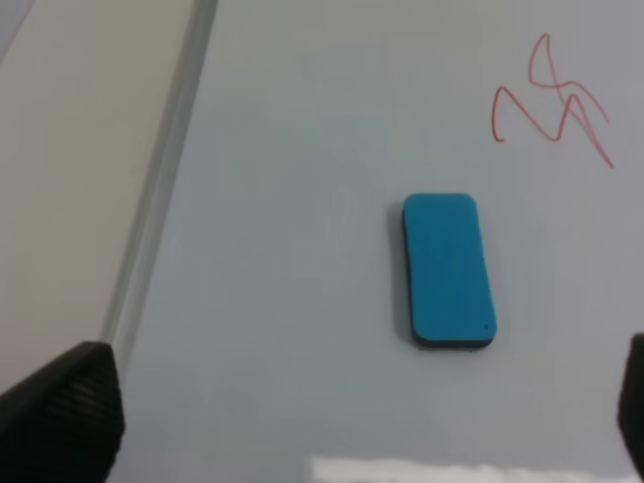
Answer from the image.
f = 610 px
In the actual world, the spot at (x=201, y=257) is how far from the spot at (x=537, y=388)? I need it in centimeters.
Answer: 23.0
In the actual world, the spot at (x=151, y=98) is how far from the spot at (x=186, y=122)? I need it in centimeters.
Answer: 4.2
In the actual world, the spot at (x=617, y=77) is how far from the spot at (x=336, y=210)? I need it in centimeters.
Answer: 26.7
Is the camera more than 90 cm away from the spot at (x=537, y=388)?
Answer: No.
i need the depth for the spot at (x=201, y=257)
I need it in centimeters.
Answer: 42.2
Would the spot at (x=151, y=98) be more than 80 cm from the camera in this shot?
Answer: No.
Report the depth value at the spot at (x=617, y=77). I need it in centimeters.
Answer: 50.8
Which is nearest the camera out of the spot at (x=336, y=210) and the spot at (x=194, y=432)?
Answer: spot at (x=194, y=432)
